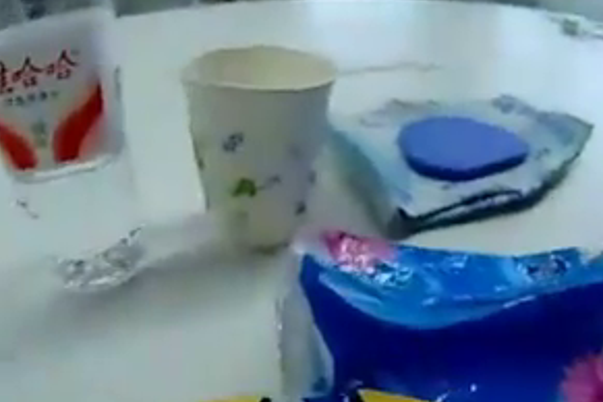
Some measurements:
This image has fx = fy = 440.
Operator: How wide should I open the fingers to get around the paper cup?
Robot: 0.053 m
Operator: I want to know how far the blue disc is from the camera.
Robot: 0.275 m
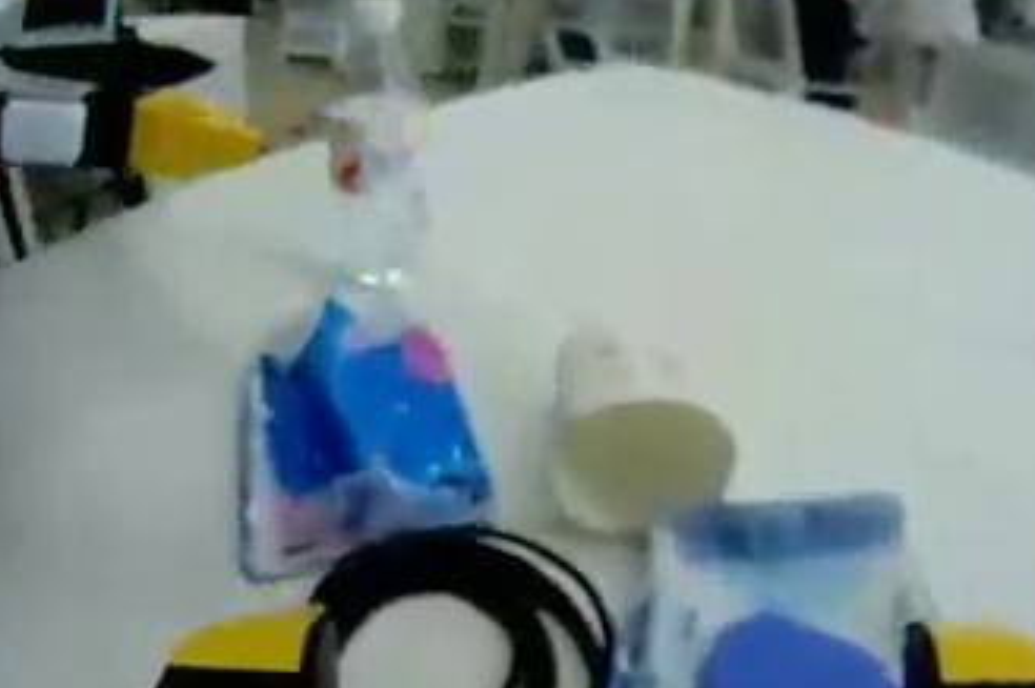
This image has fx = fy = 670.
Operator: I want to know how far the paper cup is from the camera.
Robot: 0.244 m
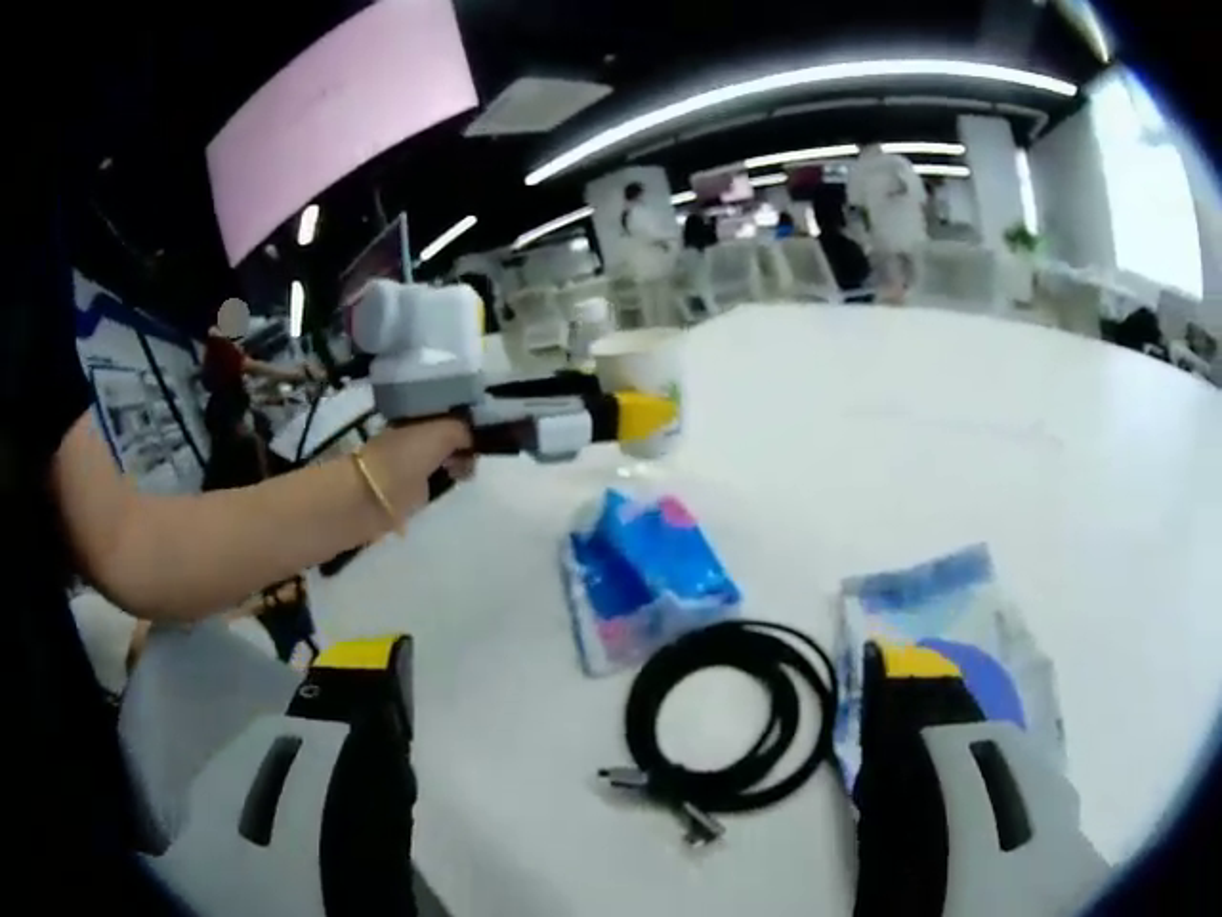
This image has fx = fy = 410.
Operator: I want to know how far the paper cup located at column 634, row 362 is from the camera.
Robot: 0.249 m
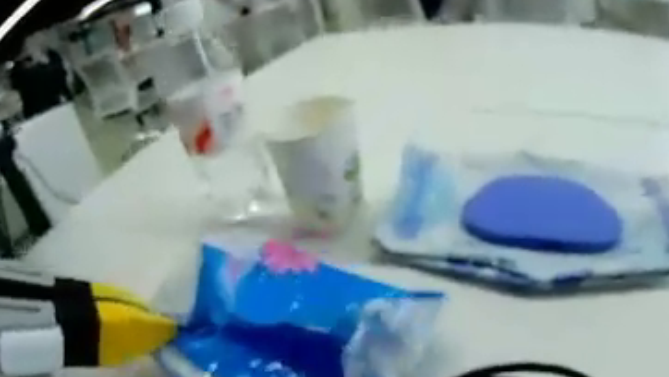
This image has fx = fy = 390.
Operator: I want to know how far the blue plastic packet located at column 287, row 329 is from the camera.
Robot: 0.171 m
